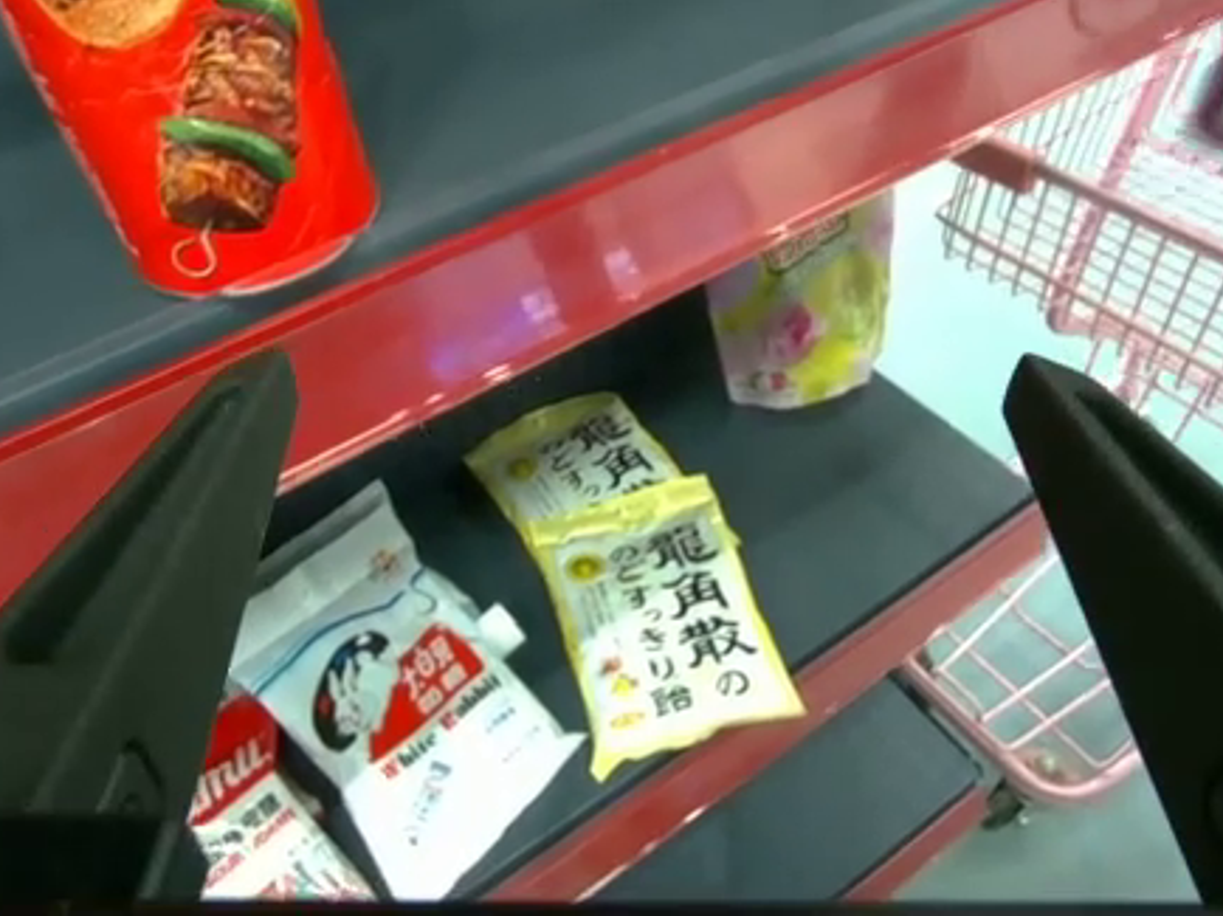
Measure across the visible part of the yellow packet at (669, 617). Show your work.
True size ≈ 12.5 cm
Edge pixels: (567, 651), (749, 591)
Apparent size = √((749 − 567)² + (651 − 591)²) = 192 px
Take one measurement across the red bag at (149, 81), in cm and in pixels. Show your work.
True size ≈ 5.9 cm
Edge pixels: (54, 111), (320, 30)
Apparent size = √((320 − 54)² + (111 − 30)²) = 278 px
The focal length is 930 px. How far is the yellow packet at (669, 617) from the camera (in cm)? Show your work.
Distance = focal length × true size / apparent size = 930 × 12.5 / 192 = 60.5 cm
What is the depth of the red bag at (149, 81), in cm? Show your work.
Distance = focal length × true size / apparent size = 930 × 5.9 / 278 = 19.7 cm
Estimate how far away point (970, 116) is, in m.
0.314
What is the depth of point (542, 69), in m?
0.300
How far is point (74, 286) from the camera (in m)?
0.247
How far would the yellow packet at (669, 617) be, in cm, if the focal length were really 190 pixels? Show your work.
Distance = focal length × true size / apparent size = 190 × 12.5 / 192 = 12.4 cm
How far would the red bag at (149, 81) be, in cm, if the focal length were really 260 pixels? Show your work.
Distance = focal length × true size / apparent size = 260 × 5.9 / 278 = 5.5 cm
